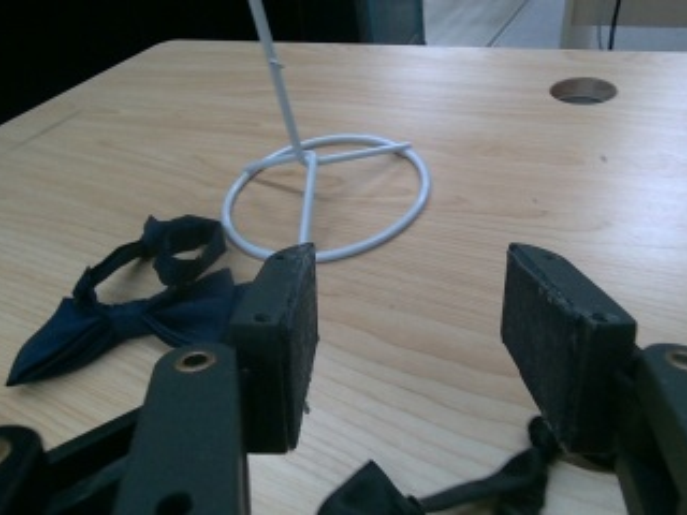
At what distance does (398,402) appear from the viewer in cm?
19.1

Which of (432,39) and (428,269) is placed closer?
(428,269)

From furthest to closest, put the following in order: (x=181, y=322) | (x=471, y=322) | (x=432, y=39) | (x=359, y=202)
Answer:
(x=432, y=39) > (x=359, y=202) > (x=181, y=322) > (x=471, y=322)

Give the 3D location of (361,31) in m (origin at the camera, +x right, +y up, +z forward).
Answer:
(0.060, 0.722, 1.480)

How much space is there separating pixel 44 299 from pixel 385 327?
0.671 ft

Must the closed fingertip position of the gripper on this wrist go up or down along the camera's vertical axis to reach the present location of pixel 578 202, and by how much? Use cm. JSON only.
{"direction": "up", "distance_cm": 3.8}

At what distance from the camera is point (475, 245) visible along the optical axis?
9.79 inches

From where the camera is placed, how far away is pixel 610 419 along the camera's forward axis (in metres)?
0.071

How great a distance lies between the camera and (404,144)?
32.1cm

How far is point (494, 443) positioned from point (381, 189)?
17.6 centimetres

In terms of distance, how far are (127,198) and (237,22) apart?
4.041 ft

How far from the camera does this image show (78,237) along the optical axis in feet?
1.071

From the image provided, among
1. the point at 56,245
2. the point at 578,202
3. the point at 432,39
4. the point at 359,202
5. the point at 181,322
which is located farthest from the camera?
the point at 432,39

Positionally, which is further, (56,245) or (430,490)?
(56,245)

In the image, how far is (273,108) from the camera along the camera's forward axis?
0.425 meters

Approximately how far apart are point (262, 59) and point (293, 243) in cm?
33.3

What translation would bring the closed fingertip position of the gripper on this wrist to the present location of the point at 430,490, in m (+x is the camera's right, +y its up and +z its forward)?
(0.015, -0.077, 0.053)

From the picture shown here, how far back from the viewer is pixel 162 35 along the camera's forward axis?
1267mm

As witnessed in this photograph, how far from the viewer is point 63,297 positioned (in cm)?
28.2

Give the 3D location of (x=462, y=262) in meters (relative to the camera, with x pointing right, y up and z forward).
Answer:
(0.063, -0.003, 0.242)

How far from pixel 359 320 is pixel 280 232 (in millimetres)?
90

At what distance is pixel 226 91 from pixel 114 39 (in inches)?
35.10

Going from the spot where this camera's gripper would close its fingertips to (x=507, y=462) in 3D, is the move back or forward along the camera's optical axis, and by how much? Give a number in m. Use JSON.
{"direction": "forward", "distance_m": 0.053}

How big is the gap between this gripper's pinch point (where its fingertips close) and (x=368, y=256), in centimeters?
14.7

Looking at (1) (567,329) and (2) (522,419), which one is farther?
(2) (522,419)

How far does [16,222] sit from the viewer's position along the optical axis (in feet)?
1.169

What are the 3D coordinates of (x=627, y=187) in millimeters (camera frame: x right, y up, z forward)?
(166, 41, 260)
